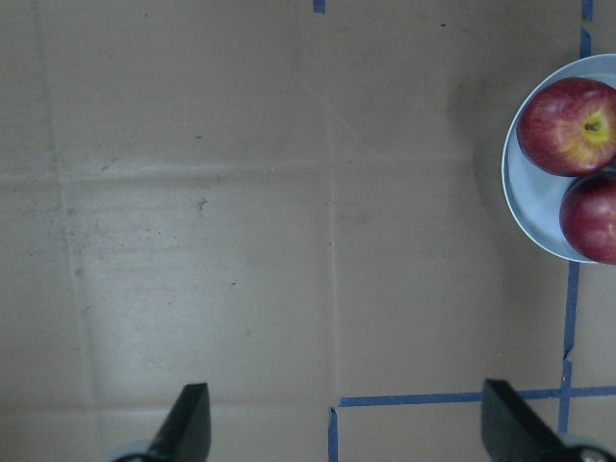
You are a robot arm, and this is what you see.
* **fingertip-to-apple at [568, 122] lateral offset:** Right 18 centimetres
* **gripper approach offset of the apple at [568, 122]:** 19 centimetres
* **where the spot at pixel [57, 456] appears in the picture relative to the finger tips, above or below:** Below
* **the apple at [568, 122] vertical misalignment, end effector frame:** Up 12 centimetres
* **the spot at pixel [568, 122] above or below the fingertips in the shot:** Above
